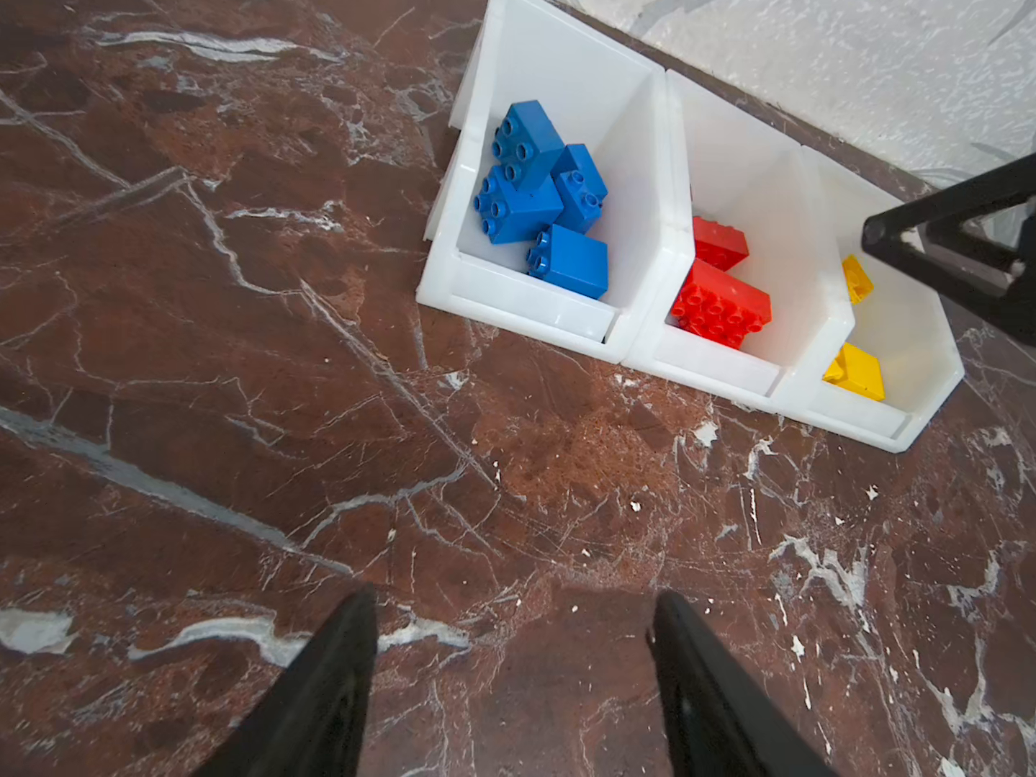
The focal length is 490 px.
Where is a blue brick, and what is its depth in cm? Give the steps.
Position in the image: (567, 259)
Opposite edges: (534, 246), (608, 274)
Span in pixels = √((608 − 534)² + (274 − 246)²) = 79 px
Actual span ≈ 4.7 cm
Depth = focal length × actual span / span in pixels = 490 × 4.7 / 79 = 29.2 cm
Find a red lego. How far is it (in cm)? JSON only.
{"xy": [721, 244], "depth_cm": 34.9}
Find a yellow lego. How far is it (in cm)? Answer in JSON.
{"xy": [855, 370], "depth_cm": 35.6}
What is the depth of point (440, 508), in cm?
23.5
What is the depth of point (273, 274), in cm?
24.5
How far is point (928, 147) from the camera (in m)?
0.65
